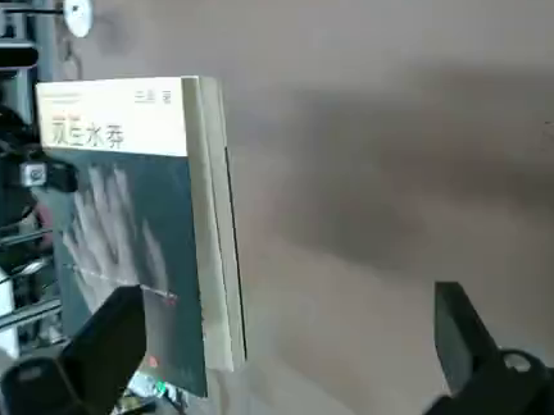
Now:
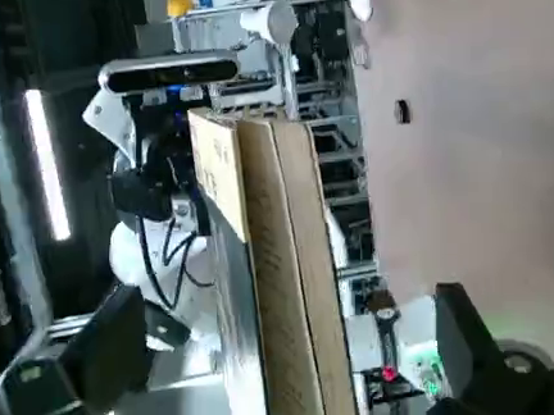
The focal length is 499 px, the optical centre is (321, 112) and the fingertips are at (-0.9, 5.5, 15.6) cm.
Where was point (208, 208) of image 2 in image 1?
[79, 164]
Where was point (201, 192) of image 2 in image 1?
[60, 155]
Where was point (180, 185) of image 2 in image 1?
[25, 154]
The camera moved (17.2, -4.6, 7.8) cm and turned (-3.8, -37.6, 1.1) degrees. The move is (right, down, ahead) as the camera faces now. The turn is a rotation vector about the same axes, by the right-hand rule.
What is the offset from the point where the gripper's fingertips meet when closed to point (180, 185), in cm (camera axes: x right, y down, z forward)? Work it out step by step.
Same point in image 1: (25, 154)
Lens distortion: small
Corrected for the turn = (25, 154) rotated by (3.8, 37.6, -1.1) degrees = (382, 118)
Parallax in x = 382 − 180 = 202 px
Pixels from centre = 382 − 321 = 61 px
Depth = (focal length × move right − pixels from centre × move ahead) / parallax = (499 × 17.2 − 61 × 7.8) / 202 = (8582.8 − 475.8) / 202 = 8107 / 202 = 40.1 cm
Right of the camera = (x − centre x) × depth / focal length = (180 − 321) × 40.1 / 499 = -11.3 cm
Down from the camera = (y − centre y) × depth / focal length = (185 − 112) × 40.1 / 499 = 5.9 cm
Offset = (right, down, depth) − fingertips = (-11.3, 5.9, 40.1) − (-0.9, 5.5, 15.6) = (-10.4, 0.4, 24.5) cm
Is that point where the fingertips would close? no
